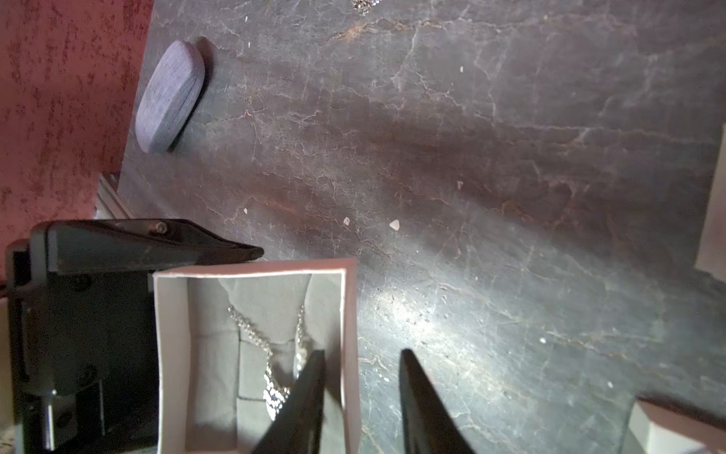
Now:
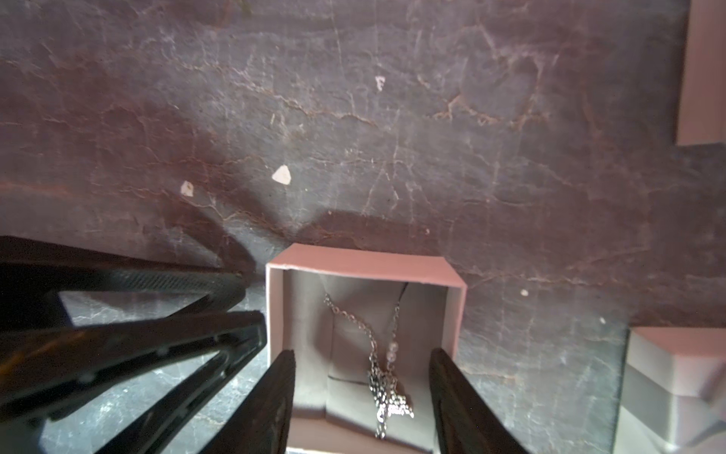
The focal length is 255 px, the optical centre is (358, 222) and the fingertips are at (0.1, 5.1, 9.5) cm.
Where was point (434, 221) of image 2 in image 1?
[481, 273]
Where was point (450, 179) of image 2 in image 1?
[497, 250]
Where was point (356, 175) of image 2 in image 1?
[436, 234]
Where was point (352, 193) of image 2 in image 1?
[432, 243]
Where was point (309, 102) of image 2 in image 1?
[416, 188]
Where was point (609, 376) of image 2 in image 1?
[612, 432]
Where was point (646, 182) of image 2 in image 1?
[662, 288]
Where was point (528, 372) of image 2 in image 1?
[538, 399]
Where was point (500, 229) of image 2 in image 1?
[529, 291]
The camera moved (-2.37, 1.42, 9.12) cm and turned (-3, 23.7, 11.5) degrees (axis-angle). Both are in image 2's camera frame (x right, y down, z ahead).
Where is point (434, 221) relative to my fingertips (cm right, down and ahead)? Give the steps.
In image 1: (481, 273)
Lens distortion: small
With the camera's turn undone = (481, 273) rotated by (3, -23.7, -11.5) degrees = (373, 242)
Disparity in x = 373 - 434 = -61 px
Pixels from centre = 373 - 358 = 15 px
Depth = (focal length · move right - pixels from centre · move ahead) / disparity = (255 · (-2.37) - 15 · 9.12) / (-61) = (-604.35 - 136.8) / (-61) = -741.15 / (-61) = 12.2 cm
Right of the camera = (x - centre x) · depth / focal length = (434 - 358) · 12.2 / 255 = 3.6 cm
Down from the camera = (y - centre y) · depth / focal length = (221 - 222) · 12.2 / 255 = 0.0 cm
Offset = (right, down, depth) - fingertips = (3.6, 0.0, 12.2) - (0.1, 5.1, 9.5) = (3.5, -5.1, 2.7) cm
Between the fingers? no
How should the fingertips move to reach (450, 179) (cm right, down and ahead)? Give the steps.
In image 1: (497, 250)
Lens distortion: small
With the camera's turn undone = (497, 250) rotated by (3, -23.7, -11.5) degrees = (381, 219)
Disparity in x = 381 - 450 = -69 px
Pixels from centre = 381 - 358 = 23 px
Depth = (focal length · move right - pixels from centre · move ahead) / disparity = (255 · (-2.37) - 23 · 9.12) / (-69) = (-604.35 - 209.76) / (-69) = -814.11 / (-69) = 11.8 cm
Right of the camera ≈ 4.3 cm
Down from the camera ≈ -1.8 cm
Offset = (right, down, depth) - fingertips = (4.3, -1.8, 11.8) - (0.1, 5.1, 9.5) = (4.2, -6.9, 2.3) cm
Between the fingers? no
